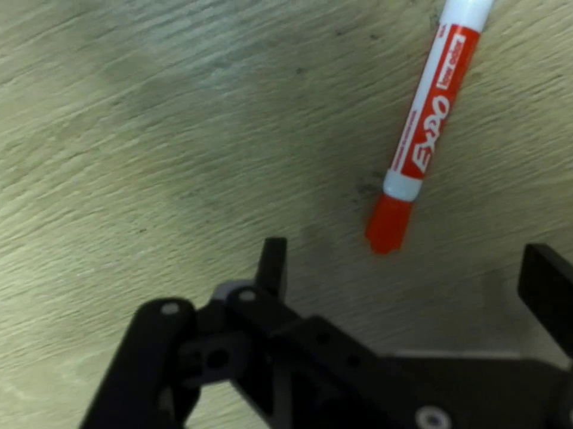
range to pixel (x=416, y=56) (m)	0.190
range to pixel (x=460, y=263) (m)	0.217
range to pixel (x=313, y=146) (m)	0.203
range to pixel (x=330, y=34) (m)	0.189
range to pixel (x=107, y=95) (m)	0.199
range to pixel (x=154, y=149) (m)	0.205
